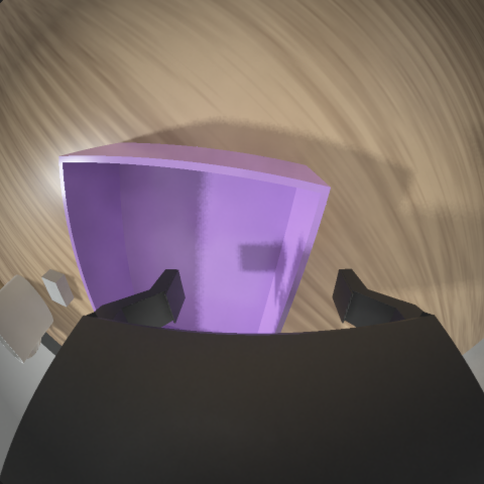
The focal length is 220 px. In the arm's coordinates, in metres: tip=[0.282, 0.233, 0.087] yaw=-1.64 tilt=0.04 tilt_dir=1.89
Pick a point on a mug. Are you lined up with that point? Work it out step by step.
Mug: pixel (29, 313)
Going straight down, the gripper lands at: (260, 258)
Offset right in the image ≈ -0.287 m
Offset up in the image ≈ -0.080 m
Image right, in the arm's axes = (cos(yaw), sin(yaw)) = (cos(-1.64), sin(-1.64)) = (-0.069, -0.998)
Image up, in the arm's axes = (-sin(yaw), cos(yaw)) = (0.998, -0.069)
Move = offset right * image right + offset up * image up = -0.287 * (-0.069, -0.998) + (-0.080) * (0.998, -0.069) = (-0.060, 0.292) m
Goal = tip + move = (0.282, 0.233) + (-0.060, 0.292) = (0.222, 0.525) m
Length of the move = sqrt((-0.060)^2 + 0.292^2) = 0.298 m
Lined up (within 0.02 m)? 0.298 >= 0.02, so no
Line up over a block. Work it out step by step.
Block: pixel (57, 287)
Going straight down, the gripper lands at: (260, 258)
Offset right in the image ≈ -0.193 m
Offset up in the image ≈ -0.035 m
Image right, in the arm's axes = (cos(yaw), sin(yaw)) = (cos(-1.64), sin(-1.64)) = (-0.069, -0.998)
Image up, in the arm's axes = (-sin(yaw), cos(yaw)) = (0.998, -0.069)
Move = offset right * image right + offset up * image up = -0.193 * (-0.069, -0.998) + (-0.035) * (0.998, -0.069) = (-0.022, 0.195) m
Goal = tip + move = (0.282, 0.233) + (-0.022, 0.195) = (0.260, 0.428) m
Length of the move = sqrt((-0.022)^2 + 0.195^2) = 0.196 m
Lined up before the move (within 0.02 m)? 0.196 >= 0.02, so no
